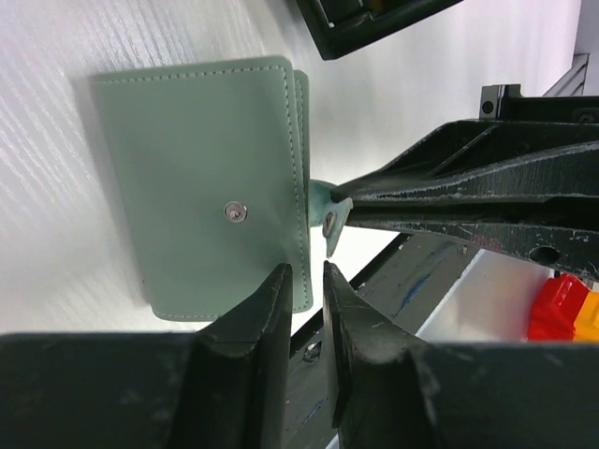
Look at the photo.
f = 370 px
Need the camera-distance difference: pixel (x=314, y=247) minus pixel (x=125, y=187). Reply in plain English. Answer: 4.0 inches farther.
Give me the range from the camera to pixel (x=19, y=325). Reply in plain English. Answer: The depth is 5.5 inches.
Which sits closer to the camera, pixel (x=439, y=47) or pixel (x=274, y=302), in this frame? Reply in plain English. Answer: Pixel (x=274, y=302), it seems.
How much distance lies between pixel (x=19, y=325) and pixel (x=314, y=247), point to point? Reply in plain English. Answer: Around 6.3 inches, point to point.
